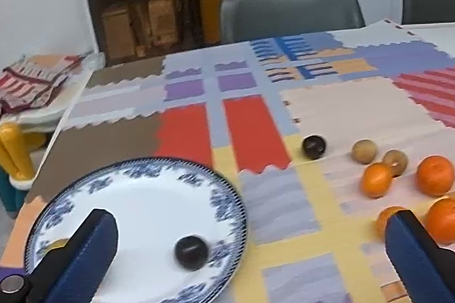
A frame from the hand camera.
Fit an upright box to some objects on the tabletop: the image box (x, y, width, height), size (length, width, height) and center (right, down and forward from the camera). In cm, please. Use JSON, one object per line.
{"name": "orange fruit", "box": [360, 162, 34, 36], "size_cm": [3.0, 2.2, 2.8], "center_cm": [14.2, 3.4, 30.8]}

